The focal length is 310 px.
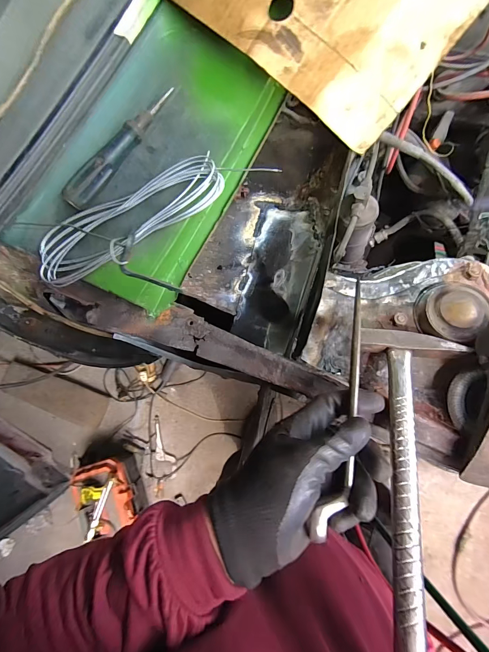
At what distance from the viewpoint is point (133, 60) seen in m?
0.33

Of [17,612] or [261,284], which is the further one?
[261,284]

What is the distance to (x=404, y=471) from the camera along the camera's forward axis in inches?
11.03

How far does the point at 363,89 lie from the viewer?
0.955 feet

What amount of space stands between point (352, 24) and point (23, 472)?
5.324ft

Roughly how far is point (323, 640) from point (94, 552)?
0.660 ft

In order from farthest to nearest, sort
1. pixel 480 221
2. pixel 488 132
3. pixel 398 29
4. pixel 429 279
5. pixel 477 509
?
pixel 477 509 → pixel 488 132 → pixel 480 221 → pixel 429 279 → pixel 398 29

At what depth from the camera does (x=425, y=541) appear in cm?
126.2

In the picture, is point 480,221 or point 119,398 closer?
point 480,221

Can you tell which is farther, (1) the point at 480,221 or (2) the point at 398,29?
(1) the point at 480,221

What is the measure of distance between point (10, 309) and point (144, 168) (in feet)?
0.89

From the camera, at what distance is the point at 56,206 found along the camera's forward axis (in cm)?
34.0

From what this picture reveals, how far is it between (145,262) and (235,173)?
0.14 meters

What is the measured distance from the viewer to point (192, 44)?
32.8 centimetres

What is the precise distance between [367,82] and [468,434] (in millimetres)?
348

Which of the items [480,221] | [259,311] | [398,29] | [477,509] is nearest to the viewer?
[398,29]

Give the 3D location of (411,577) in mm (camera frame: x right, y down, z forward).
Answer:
(130, 196, 245)

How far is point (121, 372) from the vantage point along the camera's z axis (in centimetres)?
138.8

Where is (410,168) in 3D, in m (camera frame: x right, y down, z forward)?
(0.319, -0.301, 0.604)

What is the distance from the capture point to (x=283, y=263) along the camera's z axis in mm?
433

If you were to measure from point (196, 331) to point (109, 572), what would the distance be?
8.70 inches

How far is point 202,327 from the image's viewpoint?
356 mm

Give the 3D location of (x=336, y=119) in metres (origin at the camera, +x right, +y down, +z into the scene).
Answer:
(0.088, -0.198, 0.303)
